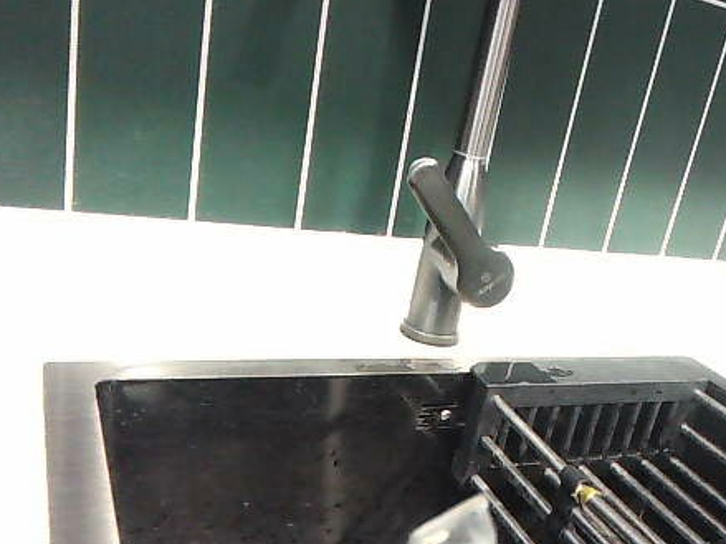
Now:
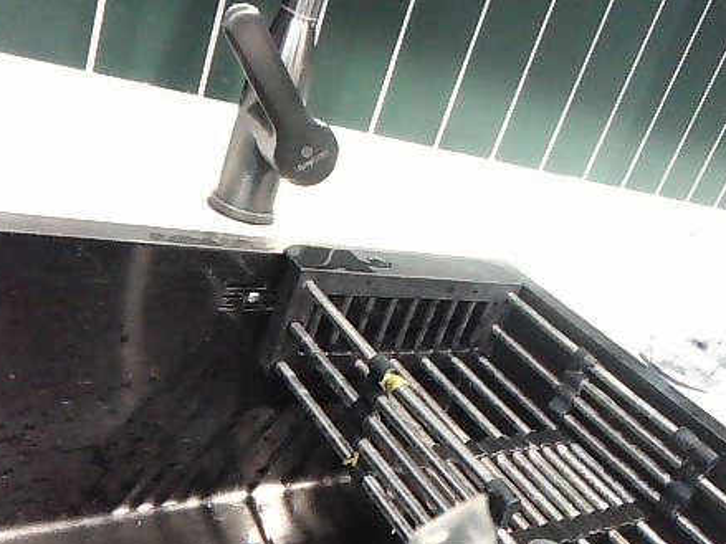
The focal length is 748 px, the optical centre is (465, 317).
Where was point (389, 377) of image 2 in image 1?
[581, 489]
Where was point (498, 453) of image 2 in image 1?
out of view
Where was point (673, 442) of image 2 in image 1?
out of view
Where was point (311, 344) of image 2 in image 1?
[502, 457]
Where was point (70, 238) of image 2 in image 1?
[290, 378]
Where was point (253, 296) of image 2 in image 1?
[446, 414]
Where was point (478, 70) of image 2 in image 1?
[640, 175]
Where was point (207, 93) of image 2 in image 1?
[394, 233]
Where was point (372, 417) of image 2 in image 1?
[568, 530]
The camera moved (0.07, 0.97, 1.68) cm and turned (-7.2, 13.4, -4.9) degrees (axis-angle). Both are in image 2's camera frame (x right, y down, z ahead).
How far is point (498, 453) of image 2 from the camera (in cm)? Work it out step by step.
Match in image 1: out of view, so can't triangulate
Estimated depth: about 51.4 cm
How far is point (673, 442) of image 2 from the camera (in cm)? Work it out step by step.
Match in image 1: out of view, so can't triangulate
Estimated depth: about 50.9 cm
